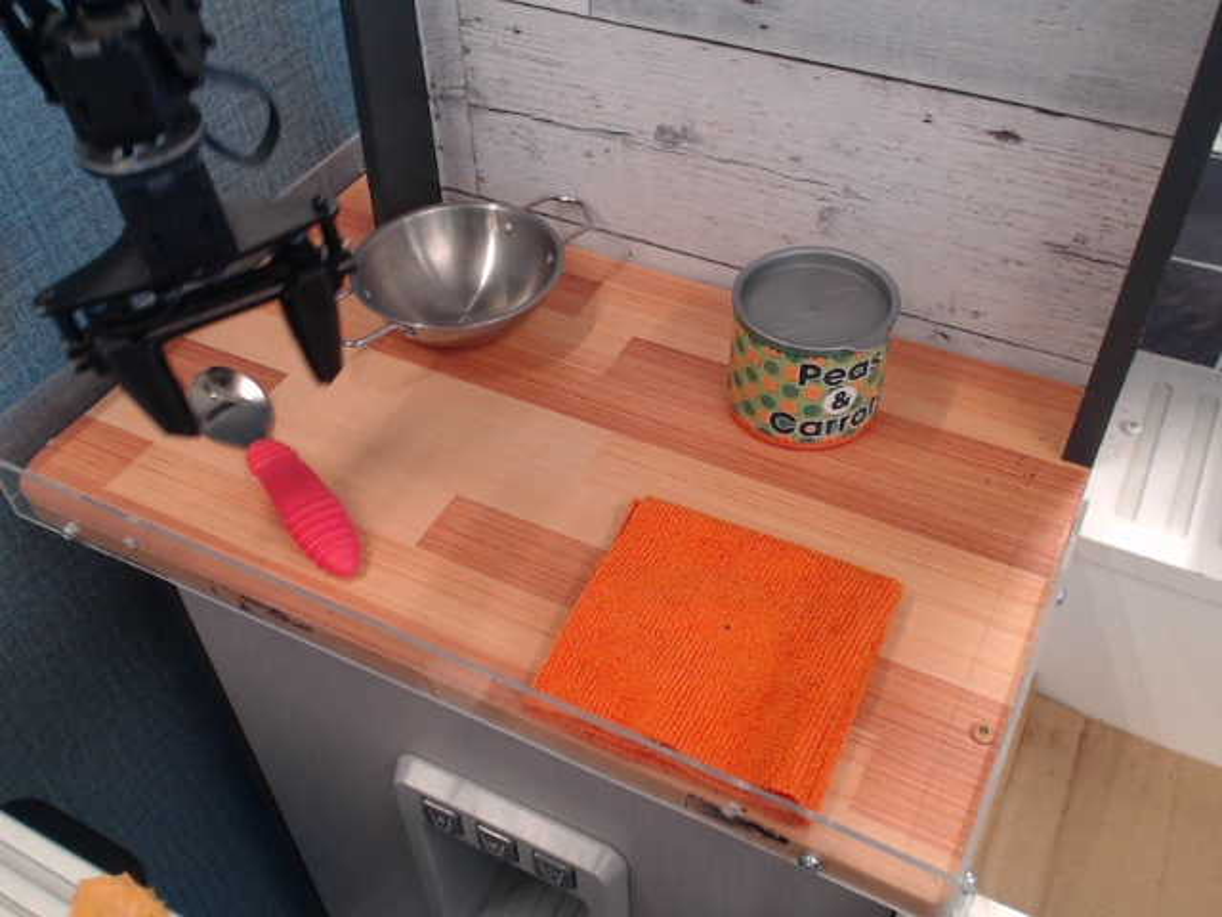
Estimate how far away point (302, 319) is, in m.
0.412
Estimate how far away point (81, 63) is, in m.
0.330
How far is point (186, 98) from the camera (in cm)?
36.4
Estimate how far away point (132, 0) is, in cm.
34.4
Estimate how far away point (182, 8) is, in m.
0.347
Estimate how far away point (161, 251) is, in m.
0.374
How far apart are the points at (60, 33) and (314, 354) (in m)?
0.134
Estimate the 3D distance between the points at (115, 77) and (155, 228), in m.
0.050
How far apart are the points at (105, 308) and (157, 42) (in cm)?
9.4
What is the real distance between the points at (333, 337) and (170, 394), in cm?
6.0
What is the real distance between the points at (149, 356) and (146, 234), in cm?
4.5
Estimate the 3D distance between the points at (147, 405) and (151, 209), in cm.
7.5
